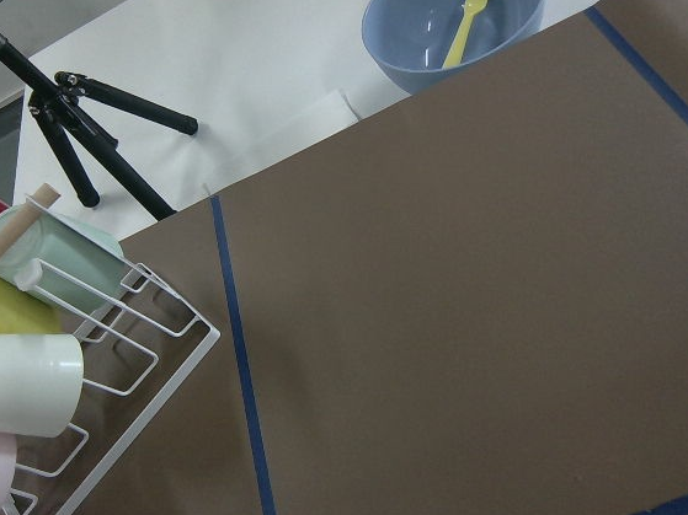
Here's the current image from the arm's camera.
Looking at the point at (516, 444) and the point at (347, 189), what sits nearer the lens is the point at (516, 444).
In the depth comparison of the point at (406, 477) and the point at (104, 451), the closer one is the point at (406, 477).
The point at (9, 452) is at a depth of 39.9 centimetres.
Seen from the camera, the point at (612, 209) lies at a depth of 42.1 centimetres.
Relative to the camera, the point at (245, 338) sits at a depth of 48.6 centimetres.
